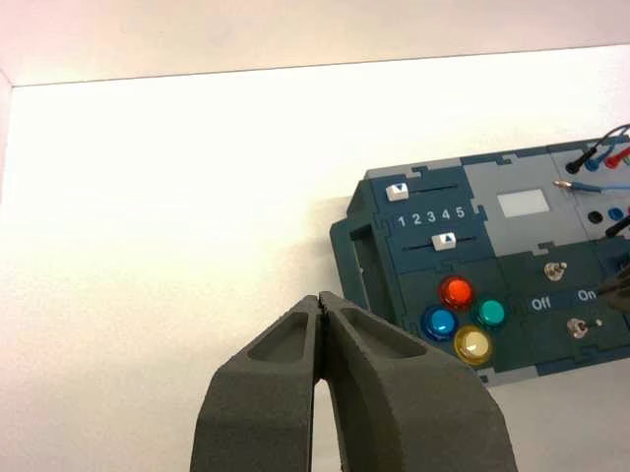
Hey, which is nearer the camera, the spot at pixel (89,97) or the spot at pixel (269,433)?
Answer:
the spot at pixel (269,433)
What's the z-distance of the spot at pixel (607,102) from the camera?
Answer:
approximately 60.4 cm
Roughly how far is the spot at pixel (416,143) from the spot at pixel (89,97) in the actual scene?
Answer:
approximately 41.6 cm
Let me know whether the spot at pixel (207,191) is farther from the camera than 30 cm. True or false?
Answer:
true
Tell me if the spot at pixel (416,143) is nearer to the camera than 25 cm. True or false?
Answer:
false
